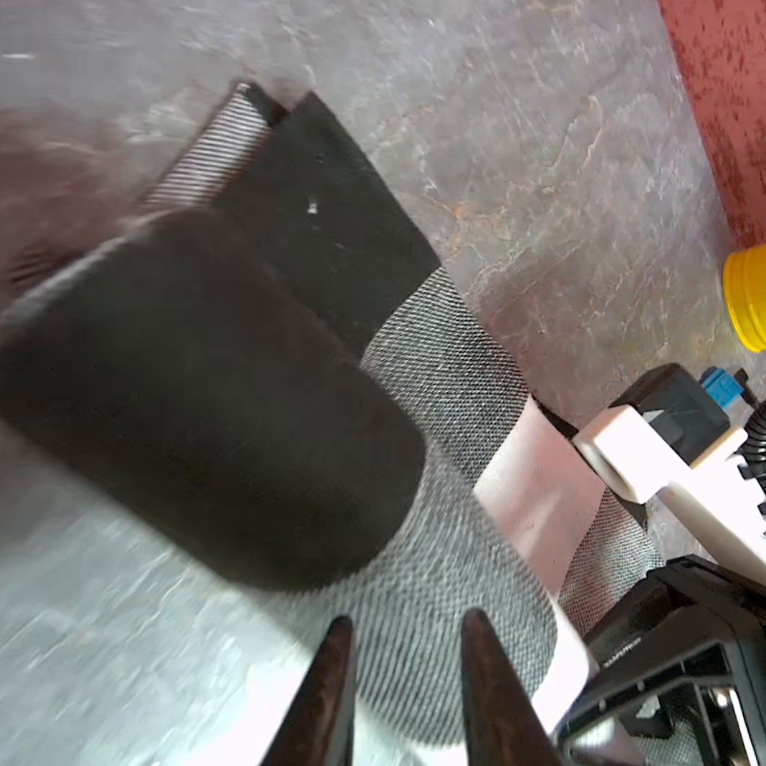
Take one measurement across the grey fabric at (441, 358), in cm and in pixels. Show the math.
Physical span ≈ 8.1 cm
Edge pixels: (396, 310), (509, 431)
Span in pixels = √((509 - 396)² + (431 - 310)²) = 166 px
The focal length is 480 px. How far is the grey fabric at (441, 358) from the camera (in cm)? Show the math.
Distance from the camera = focal length · physical span / span in pixels = 480 · 8.1 / 166 = 23.4 cm
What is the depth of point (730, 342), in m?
0.435
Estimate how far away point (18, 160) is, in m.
0.149
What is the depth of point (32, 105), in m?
0.153
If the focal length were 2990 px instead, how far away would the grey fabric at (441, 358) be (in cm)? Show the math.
Distance from the camera = focal length · physical span / span in pixels = 2990 · 8.1 / 166 = 145.9 cm
